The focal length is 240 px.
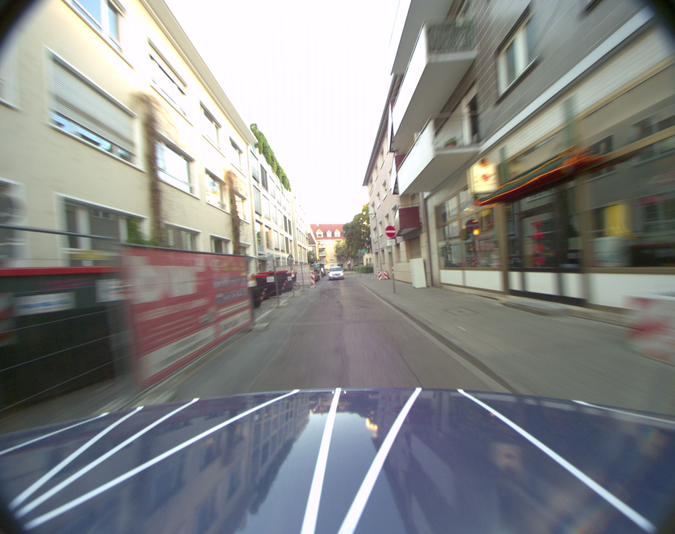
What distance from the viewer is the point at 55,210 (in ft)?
20.2

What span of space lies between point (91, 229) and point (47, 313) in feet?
29.0

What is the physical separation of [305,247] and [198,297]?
50.2 meters

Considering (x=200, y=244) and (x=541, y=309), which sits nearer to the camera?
(x=541, y=309)

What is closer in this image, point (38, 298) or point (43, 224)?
point (38, 298)

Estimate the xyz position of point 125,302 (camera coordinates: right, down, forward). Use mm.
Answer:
(-2527, 386, 2812)

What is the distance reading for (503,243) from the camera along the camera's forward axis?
643 centimetres

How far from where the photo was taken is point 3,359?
107 inches

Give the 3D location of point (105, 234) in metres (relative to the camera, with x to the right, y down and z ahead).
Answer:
(-8.94, -1.36, 9.10)

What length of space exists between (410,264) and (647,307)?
429 inches

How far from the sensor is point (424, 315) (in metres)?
6.71

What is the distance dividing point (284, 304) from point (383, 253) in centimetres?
1474

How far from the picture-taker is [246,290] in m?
5.94

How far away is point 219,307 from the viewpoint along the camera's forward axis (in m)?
4.69

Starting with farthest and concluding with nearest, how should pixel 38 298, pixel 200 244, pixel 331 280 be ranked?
pixel 331 280, pixel 200 244, pixel 38 298

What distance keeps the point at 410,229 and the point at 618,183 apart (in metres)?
8.06

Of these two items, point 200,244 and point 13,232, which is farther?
point 200,244

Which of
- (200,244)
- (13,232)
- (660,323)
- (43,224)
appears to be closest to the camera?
(660,323)

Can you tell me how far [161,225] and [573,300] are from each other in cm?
1311

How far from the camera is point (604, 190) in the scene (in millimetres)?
4251

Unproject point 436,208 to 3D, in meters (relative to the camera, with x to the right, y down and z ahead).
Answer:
(4.28, -2.68, 10.38)

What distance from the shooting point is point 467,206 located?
8554mm

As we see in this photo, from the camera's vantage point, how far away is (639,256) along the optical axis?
14.5 ft
